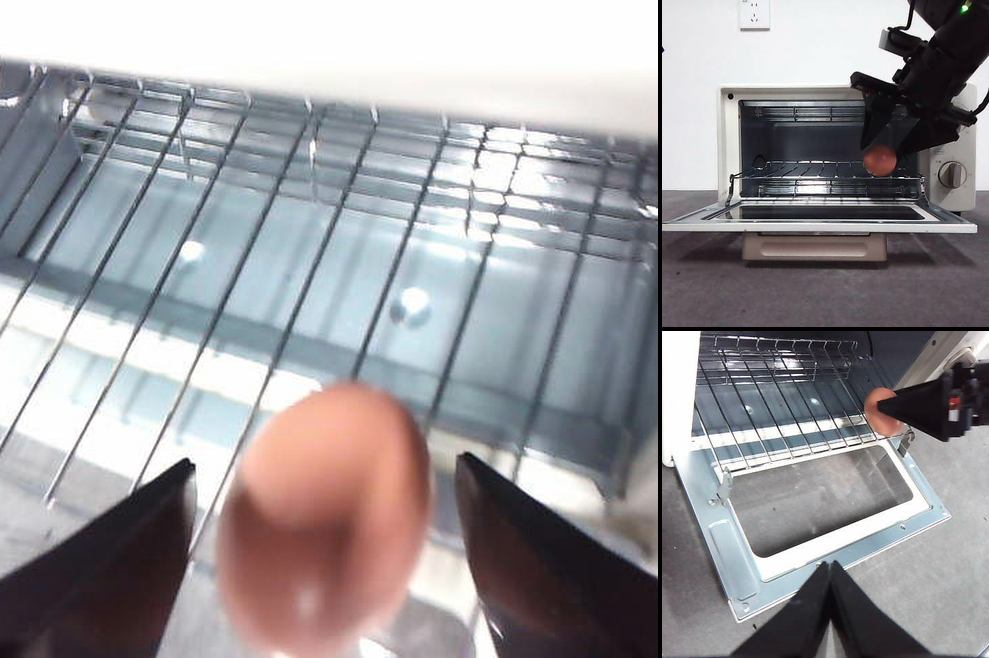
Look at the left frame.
Estimate the distance from the fingertips to the egg at pixel (328, 513).
1.4 cm.

